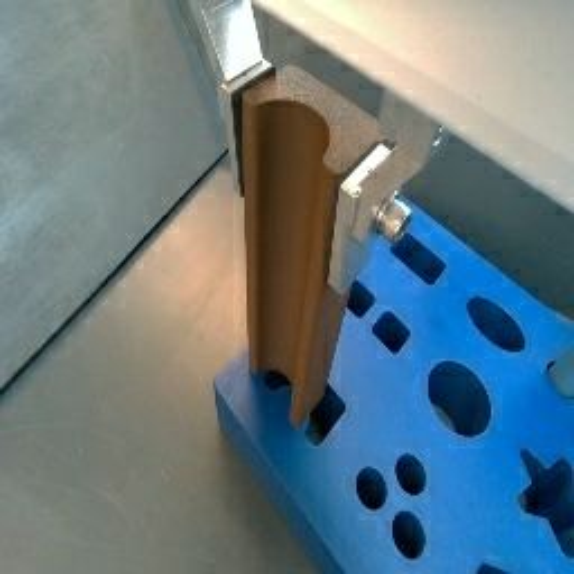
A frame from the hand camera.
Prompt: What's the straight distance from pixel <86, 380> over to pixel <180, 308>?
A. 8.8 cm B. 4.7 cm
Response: A

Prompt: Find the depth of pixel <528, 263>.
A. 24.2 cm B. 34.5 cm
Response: B

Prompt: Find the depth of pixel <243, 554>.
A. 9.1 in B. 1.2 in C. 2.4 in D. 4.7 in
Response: A

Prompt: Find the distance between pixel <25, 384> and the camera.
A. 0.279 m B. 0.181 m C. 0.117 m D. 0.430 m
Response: A

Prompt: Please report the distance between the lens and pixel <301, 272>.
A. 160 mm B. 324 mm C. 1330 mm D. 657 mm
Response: A

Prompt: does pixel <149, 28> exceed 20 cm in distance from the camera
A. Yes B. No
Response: A

